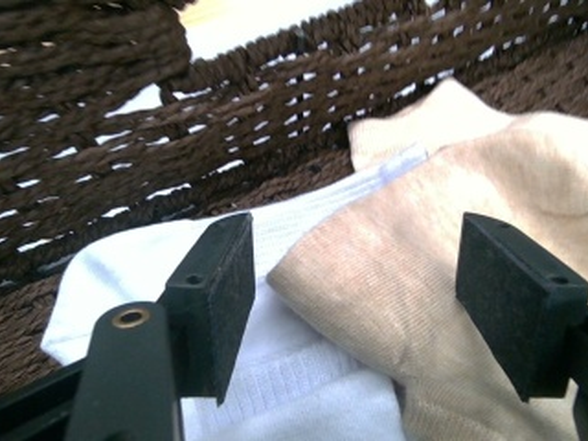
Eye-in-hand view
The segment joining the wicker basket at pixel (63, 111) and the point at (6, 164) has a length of 24 millimetres.
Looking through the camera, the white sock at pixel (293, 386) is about 125 millimetres away.
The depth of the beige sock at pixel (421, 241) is 122 millimetres.
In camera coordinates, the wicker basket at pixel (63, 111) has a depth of 121 millimetres.
